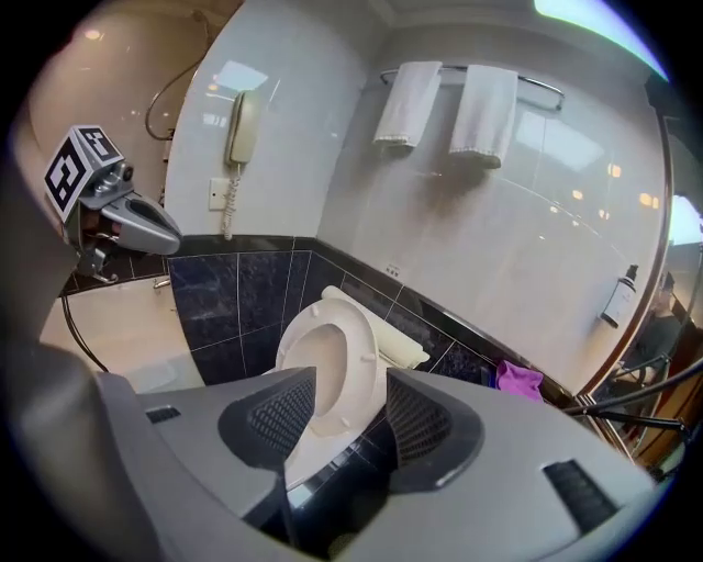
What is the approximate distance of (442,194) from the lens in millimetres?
406

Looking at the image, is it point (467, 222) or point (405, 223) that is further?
point (405, 223)

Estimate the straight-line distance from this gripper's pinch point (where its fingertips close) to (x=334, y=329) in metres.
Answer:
0.370

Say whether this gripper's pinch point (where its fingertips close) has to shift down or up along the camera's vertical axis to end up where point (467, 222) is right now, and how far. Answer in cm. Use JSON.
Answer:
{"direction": "up", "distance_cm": 22.7}

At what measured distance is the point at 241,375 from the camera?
785 millimetres

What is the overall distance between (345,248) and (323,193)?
26.5cm

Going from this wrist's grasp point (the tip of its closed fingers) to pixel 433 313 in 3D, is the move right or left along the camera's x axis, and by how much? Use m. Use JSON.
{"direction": "right", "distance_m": 0.257}

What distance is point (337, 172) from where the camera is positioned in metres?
0.610

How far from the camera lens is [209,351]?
22.36 inches

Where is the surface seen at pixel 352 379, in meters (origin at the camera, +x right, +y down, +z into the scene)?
(-0.001, 0.247, 0.405)

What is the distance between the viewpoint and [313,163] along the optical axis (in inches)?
21.21

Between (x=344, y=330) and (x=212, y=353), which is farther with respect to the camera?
(x=212, y=353)

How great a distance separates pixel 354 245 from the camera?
24.49 inches

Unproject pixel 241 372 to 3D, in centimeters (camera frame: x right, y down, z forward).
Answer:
(-63.5, 49.4, 77.8)

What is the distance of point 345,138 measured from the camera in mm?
557

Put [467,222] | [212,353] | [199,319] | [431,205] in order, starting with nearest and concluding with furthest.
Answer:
[467,222] < [431,205] < [199,319] < [212,353]

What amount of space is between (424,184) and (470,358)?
547mm

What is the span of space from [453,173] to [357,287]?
0.497m

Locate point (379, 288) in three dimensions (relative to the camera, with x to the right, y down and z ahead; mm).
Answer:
(96, 7, 584)

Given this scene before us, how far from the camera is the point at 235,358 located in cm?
70.8

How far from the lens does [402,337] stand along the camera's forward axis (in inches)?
19.72

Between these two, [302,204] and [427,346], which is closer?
[427,346]

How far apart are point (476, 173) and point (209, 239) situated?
2.624 ft

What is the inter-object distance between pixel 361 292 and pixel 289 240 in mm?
367

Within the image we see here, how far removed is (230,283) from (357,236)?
20.14 inches

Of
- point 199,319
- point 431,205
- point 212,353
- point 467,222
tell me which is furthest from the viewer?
point 212,353

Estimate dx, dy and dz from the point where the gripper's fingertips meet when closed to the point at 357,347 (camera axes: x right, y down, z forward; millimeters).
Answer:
(20, 101, 294)
